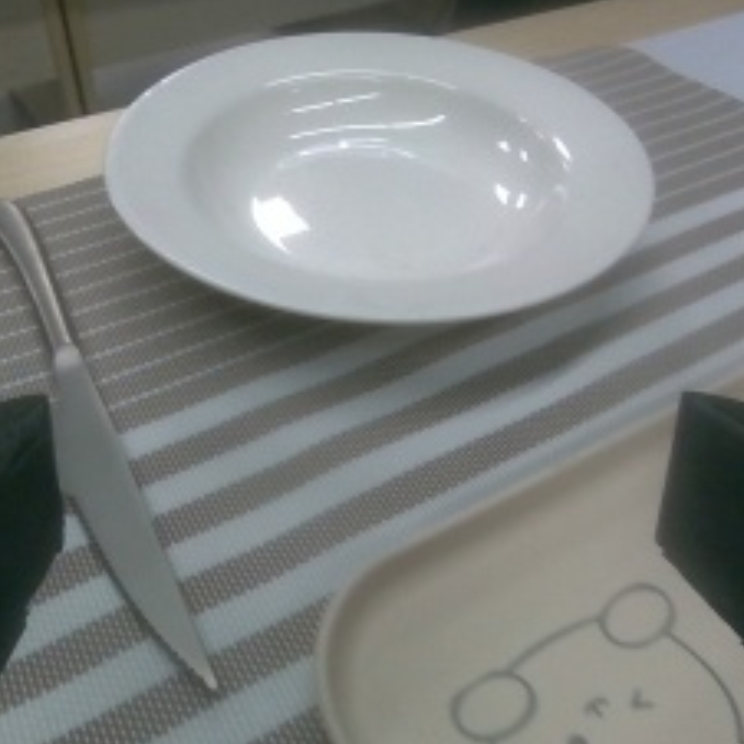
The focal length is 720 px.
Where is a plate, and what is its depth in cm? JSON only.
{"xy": [373, 176], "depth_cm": 31.8}
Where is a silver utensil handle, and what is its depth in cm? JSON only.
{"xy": [1, 215], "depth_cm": 29.6}
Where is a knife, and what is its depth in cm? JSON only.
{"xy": [93, 465], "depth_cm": 21.4}
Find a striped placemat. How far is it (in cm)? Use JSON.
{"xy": [320, 432], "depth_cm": 22.4}
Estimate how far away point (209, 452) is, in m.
0.220
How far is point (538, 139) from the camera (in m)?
0.304
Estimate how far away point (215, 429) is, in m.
0.226
